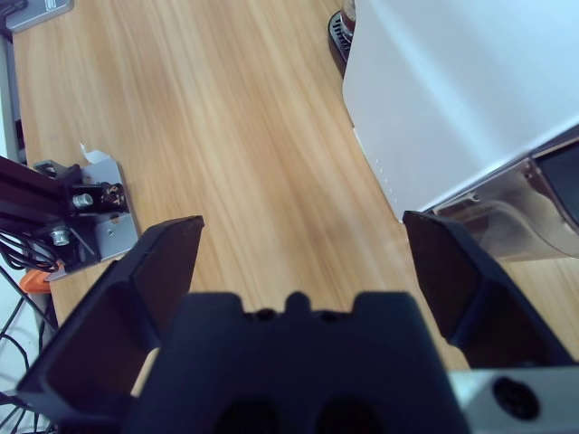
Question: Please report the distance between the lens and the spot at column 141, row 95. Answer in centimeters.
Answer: 32.9 centimeters.

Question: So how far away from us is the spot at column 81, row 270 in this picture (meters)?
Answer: 0.287 meters.

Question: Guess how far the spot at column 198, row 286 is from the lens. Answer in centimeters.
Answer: 28.6 centimeters.

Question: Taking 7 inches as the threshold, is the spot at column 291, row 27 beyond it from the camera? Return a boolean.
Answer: True

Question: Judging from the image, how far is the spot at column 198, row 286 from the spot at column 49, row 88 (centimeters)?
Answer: 32.4 centimeters.

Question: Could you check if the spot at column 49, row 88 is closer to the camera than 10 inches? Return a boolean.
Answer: False

